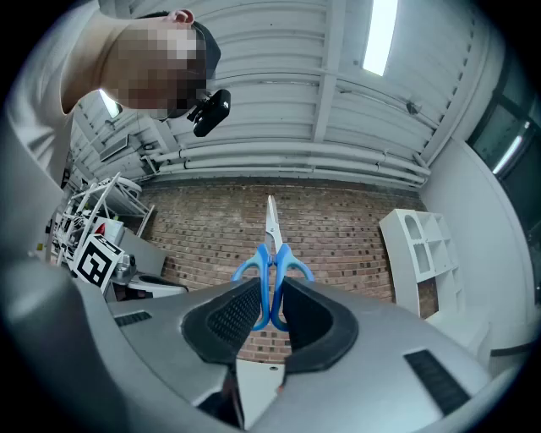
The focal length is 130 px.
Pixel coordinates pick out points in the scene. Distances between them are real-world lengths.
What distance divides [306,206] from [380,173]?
120.2 cm

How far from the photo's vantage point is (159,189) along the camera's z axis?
5.268ft

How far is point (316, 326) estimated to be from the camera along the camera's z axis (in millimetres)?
62

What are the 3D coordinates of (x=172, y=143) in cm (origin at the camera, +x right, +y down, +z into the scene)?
(-145.6, -105.4, 144.5)

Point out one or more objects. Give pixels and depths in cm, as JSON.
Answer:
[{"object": "brick wall", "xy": [338, 236], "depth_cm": 115.5}]

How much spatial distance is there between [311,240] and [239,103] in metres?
1.674

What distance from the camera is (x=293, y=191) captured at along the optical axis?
57.55 inches

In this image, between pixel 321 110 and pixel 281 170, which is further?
pixel 281 170

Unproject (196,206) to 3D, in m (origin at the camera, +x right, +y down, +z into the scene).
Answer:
(-0.893, -0.101, 1.394)

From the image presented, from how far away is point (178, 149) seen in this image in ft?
5.246

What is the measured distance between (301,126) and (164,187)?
7.046 ft

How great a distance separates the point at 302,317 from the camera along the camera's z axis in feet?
0.256

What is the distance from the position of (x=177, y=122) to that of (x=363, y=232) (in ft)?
8.765

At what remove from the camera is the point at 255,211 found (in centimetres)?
132.7

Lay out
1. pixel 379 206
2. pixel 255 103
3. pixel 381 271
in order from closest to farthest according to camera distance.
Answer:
pixel 381 271, pixel 255 103, pixel 379 206

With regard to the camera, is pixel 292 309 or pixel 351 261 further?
pixel 351 261

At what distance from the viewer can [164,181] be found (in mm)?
1701

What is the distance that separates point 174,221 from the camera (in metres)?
1.298
